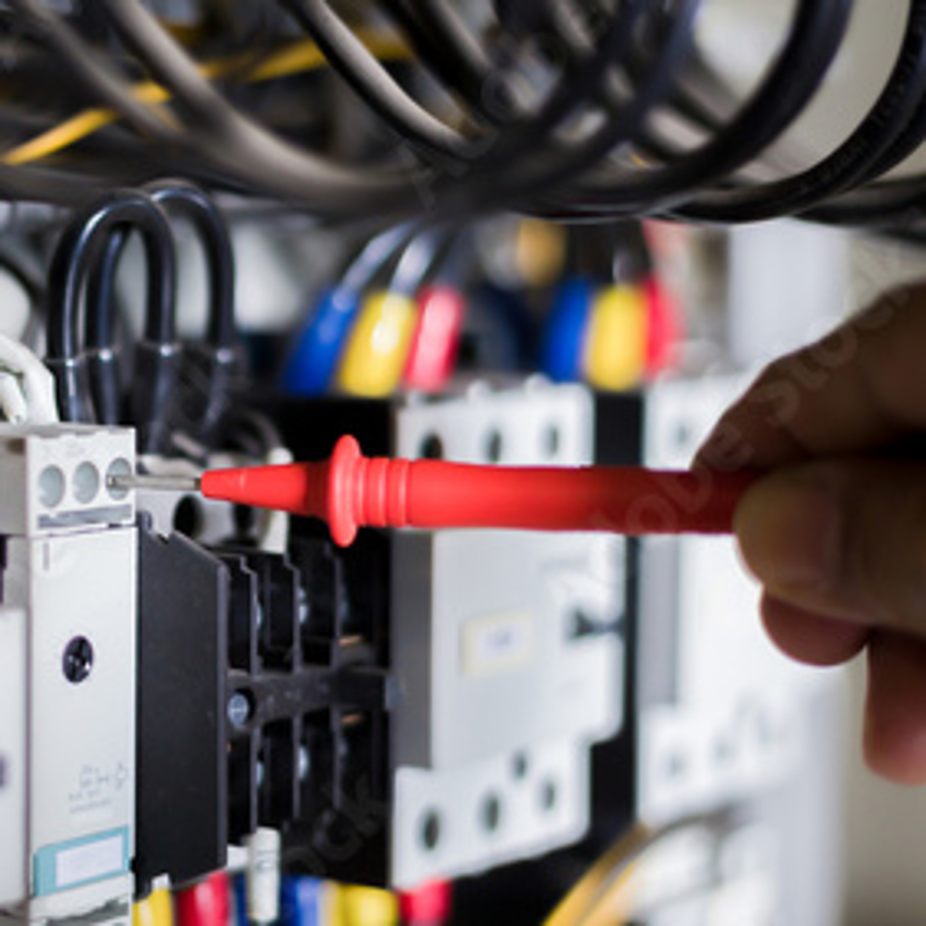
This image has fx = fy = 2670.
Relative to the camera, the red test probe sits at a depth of 0.451 meters.
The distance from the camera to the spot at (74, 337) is 0.504 meters.
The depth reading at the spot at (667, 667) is 0.655 meters.
